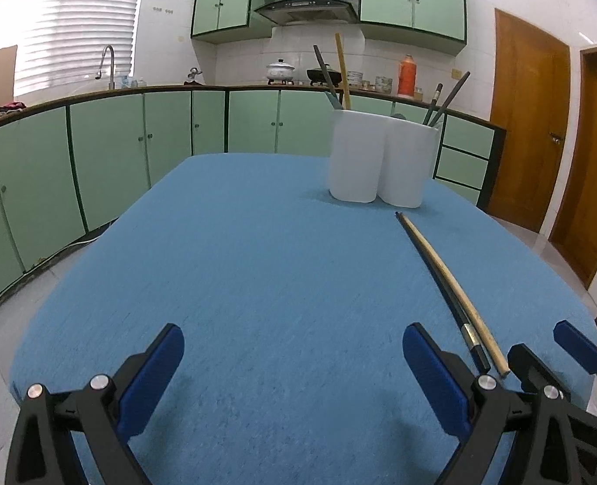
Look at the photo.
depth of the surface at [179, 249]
I'd estimate 225 mm.

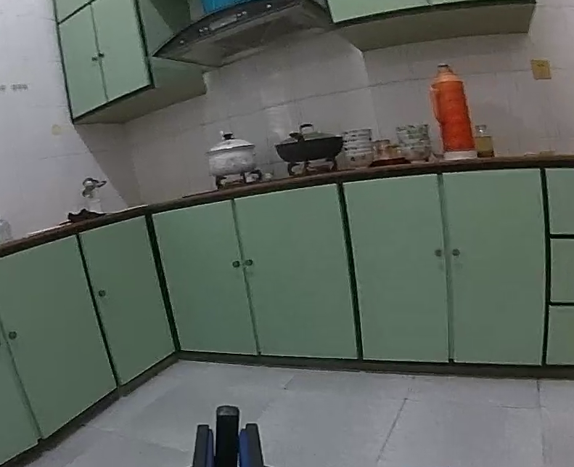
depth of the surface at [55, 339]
I'd estimate 1481 mm.

